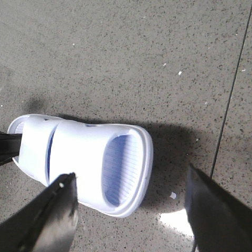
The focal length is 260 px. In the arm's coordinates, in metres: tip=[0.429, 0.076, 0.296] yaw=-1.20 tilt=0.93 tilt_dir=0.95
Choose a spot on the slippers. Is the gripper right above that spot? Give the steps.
Slippers: pixel (90, 157)
Spot straight below the gripper: (245, 206)
Error right in the image ≈ -0.123 m
Error up in the image ≈ 0.052 m
Image right, in the arm's axes = (cos(yaw), sin(yaw)) = (cos(-1.20), sin(-1.20)) = (0.362, -0.932)
Image up, in the arm's axes = (-sin(yaw), cos(yaw)) = (0.932, 0.362)
Move = error right × image right + error up × image up = -0.123 × (0.362, -0.932) + 0.052 × (0.932, 0.362) = (0.004, 0.133) m
New position = tip + move = (0.429, 0.076) + (0.004, 0.133) = (0.433, 0.209) m
Length of the move = √(0.004² + 0.133²) = 0.133 m
Lined up (within 0.02 m)? 0.133 ≥ 0.02, so no
